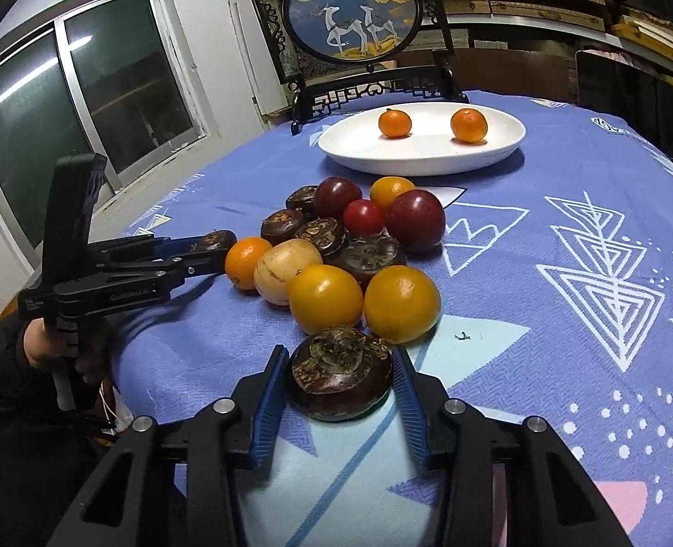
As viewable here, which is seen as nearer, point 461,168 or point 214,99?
point 461,168

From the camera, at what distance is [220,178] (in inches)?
17.23

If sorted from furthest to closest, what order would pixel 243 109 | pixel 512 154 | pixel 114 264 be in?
pixel 243 109
pixel 512 154
pixel 114 264

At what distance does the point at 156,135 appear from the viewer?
110.6cm

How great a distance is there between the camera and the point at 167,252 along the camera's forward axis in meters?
0.226

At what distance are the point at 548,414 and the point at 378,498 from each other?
0.077 m

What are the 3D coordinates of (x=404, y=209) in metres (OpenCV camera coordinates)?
(0.041, -0.039, 0.167)

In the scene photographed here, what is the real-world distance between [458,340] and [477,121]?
27.3 cm

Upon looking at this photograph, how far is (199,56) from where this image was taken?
3.337 feet

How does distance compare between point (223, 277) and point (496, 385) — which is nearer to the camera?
point (496, 385)

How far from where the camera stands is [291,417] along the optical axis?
0.343 ft

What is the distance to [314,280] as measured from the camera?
13.5 centimetres

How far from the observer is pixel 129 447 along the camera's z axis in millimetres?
50

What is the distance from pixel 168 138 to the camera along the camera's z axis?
3.813 ft

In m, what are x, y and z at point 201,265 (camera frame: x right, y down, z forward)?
(-0.101, -0.006, 0.197)

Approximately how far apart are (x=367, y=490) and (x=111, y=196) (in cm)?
146.1

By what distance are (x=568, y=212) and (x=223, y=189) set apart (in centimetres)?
42.3

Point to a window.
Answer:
(84, 104)
